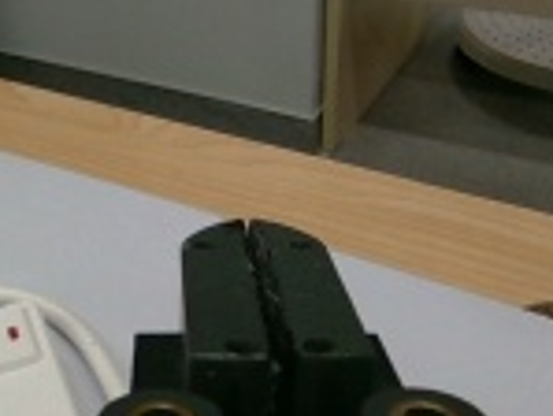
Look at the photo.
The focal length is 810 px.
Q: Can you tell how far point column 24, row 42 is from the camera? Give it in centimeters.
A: 174.4 centimeters
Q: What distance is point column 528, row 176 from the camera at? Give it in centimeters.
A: 156.2 centimeters
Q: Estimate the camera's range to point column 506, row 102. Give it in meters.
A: 1.794 meters
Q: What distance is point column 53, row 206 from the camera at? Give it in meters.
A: 0.365 meters
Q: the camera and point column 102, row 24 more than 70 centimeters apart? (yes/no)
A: Yes
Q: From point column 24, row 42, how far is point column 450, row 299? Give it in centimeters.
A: 160.8 centimeters
